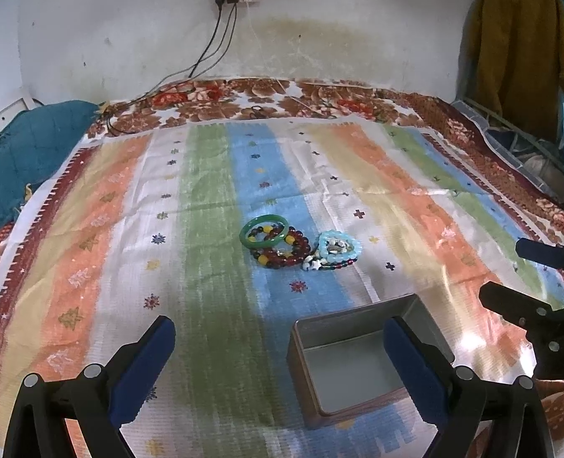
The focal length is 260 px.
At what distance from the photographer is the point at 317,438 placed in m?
0.177

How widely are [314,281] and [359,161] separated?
0.370m

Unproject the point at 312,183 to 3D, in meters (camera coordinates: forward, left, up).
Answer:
(0.492, -0.059, 0.089)

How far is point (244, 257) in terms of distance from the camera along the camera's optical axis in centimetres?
35.2

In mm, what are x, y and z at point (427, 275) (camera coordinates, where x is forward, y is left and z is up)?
(339, -220, -66)

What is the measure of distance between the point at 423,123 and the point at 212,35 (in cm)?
89.7

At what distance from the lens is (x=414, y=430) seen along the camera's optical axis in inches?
6.80

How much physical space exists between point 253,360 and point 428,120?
3.705 feet

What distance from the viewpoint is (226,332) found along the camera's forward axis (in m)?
0.260

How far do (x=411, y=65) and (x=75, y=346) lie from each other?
1452 mm

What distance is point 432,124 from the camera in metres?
0.906

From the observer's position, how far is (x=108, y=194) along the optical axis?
0.434m

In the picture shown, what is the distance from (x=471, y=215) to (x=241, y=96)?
82.3 cm

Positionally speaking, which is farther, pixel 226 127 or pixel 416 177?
pixel 226 127

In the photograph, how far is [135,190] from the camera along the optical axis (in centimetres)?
44.6

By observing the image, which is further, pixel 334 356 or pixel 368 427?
pixel 334 356

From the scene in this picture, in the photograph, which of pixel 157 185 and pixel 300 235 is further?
pixel 157 185

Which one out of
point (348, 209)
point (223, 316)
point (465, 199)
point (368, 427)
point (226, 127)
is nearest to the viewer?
point (368, 427)

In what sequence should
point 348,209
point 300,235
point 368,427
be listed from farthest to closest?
point 348,209 → point 300,235 → point 368,427

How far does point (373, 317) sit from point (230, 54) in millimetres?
988

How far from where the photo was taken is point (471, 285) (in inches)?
13.04

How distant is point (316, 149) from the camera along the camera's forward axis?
0.608 m

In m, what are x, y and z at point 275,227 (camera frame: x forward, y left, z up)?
(0.396, 0.010, 0.002)
